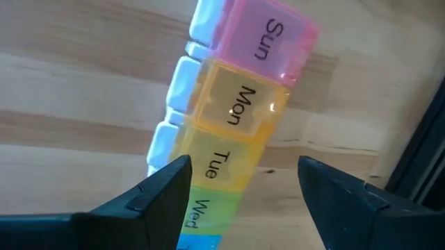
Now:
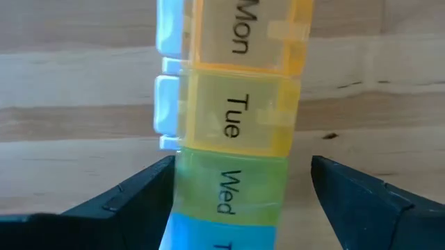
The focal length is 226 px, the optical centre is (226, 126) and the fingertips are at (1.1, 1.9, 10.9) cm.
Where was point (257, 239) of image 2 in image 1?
[208, 244]
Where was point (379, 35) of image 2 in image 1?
[317, 113]
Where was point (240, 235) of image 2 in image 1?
[198, 241]
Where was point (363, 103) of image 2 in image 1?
[296, 153]
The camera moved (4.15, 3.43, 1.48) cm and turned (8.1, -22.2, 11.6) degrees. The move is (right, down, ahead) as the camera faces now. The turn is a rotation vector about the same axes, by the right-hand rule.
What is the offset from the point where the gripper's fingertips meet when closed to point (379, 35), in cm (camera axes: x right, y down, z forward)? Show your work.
In image 1: (317, 113)
Lens distortion: small
Corrected for the turn = (317, 113) rotated by (-8.1, 22.2, -11.6) degrees = (441, 112)
Parallax in y = 112 - 35 = 77 px
Pixels from centre = 112 - 126 = -14 px
Depth = (focal length * move down - pixels from centre * move ahead) / parallax = (226 * 3.43 - (-14) * 1.48) / 77 = (775.18 - (-20.72)) / 77 = 795.9 / 77 = 10.3 cm
Right of the camera = (x - centre x) * depth / focal length = (379 - 226) * 10.3 / 226 = 7.0 cm
Down from the camera = (y - centre y) * depth / focal length = (35 - 126) * 10.3 / 226 = -4.1 cm
Offset = (right, down, depth) - fingertips = (7.0, -4.1, 10.3) - (1.1, 1.9, 10.9) = (5.9, -6.0, -0.6) cm
If I closed now, would that point be between the fingertips? no
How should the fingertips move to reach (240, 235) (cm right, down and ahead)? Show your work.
In image 1: (198, 241)
Lens distortion: small
Corrected for the turn = (198, 241) rotated by (-8.1, 22.2, -11.6) degrees = (320, 286)
Parallax in x = 320 - 240 = 80 px
Pixels from centre = 320 - 226 = 94 px
Depth = (focal length * move right - pixels from centre * move ahead) / parallax = (226 * 4.15 - 94 * 1.48) / 80 = (937.9 - 139.12) / 80 = 798.78 / 80 = 10.0 cm
Right of the camera = (x - centre x) * depth / focal length = (240 - 226) * 10.0 / 226 = 0.6 cm
Down from the camera = (y - centre y) * depth / focal length = (235 - 126) * 10.0 / 226 = 4.8 cm
Offset = (right, down, depth) - fingertips = (0.6, 4.8, 10.0) - (1.1, 1.9, 10.9) = (-0.5, 2.9, -0.9) cm
If I closed now, would that point be between the fingertips? no
